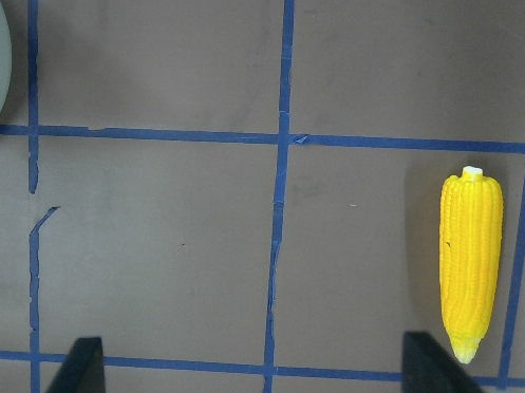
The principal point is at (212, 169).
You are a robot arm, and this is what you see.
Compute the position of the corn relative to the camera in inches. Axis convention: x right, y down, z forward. (8.9, 2.0, 16.9)
